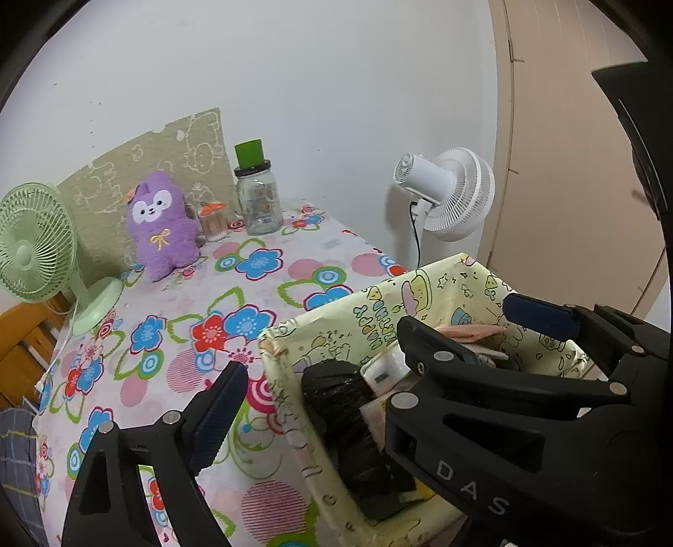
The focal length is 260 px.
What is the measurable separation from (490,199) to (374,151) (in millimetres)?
350

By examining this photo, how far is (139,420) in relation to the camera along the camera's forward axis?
0.204 metres

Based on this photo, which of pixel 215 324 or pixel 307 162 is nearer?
pixel 215 324

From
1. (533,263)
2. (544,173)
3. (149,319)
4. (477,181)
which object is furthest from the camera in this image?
(533,263)

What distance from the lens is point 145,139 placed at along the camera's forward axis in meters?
0.356

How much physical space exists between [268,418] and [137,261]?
539 millimetres

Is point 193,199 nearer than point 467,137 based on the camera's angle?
Yes

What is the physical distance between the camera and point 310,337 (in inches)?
7.21

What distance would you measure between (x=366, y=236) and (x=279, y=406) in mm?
752

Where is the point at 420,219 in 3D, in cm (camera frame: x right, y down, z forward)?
(22.8, -20.9, 68.2)

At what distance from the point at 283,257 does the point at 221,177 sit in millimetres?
285

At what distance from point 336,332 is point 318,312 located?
0.078ft

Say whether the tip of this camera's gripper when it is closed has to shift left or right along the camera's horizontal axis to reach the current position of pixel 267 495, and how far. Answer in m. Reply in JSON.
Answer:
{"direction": "left", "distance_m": 0.059}

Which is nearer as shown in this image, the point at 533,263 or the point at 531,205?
the point at 531,205

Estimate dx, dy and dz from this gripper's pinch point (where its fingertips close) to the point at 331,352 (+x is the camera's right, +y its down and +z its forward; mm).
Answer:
(-6, 12, 71)

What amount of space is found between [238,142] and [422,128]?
0.566 m

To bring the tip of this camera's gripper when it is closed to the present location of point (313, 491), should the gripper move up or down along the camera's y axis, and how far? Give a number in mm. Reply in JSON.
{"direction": "down", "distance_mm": 54}

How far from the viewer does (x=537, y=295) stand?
0.943 m

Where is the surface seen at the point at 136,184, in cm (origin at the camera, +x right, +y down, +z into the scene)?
(-44.3, -24.0, 39.9)

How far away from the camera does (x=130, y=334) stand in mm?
310

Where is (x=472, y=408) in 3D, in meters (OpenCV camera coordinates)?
(0.035, 0.030, 0.057)

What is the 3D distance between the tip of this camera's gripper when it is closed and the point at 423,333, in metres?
0.047

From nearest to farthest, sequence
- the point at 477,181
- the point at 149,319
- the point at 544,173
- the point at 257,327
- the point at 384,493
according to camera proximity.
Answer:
the point at 384,493 → the point at 257,327 → the point at 149,319 → the point at 477,181 → the point at 544,173

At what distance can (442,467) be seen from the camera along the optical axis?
5.1cm

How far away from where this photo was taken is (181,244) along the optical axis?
41.6cm

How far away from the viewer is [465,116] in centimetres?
72.2

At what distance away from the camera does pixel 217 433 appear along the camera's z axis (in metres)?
0.078
